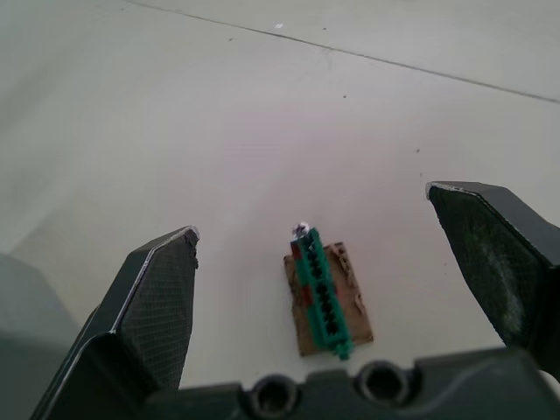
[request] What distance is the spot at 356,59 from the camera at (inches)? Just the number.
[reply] 8
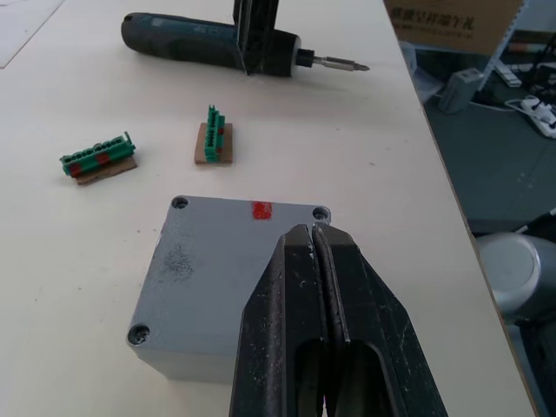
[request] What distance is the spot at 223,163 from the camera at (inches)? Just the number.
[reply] 10
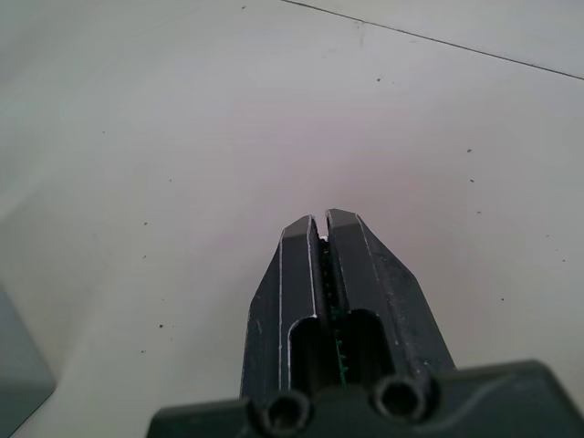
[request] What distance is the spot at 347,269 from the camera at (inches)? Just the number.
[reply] 3
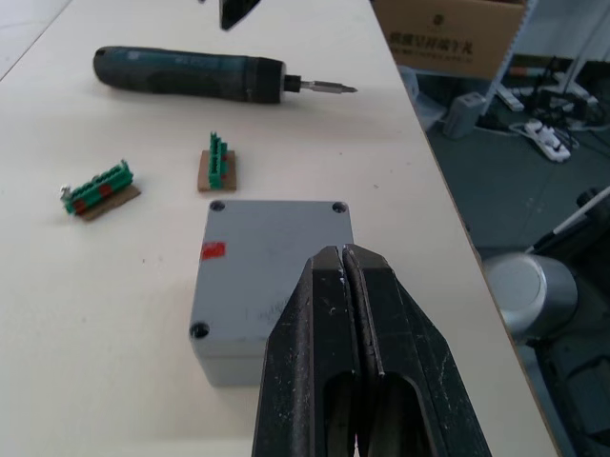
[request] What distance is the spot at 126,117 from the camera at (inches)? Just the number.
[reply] 13
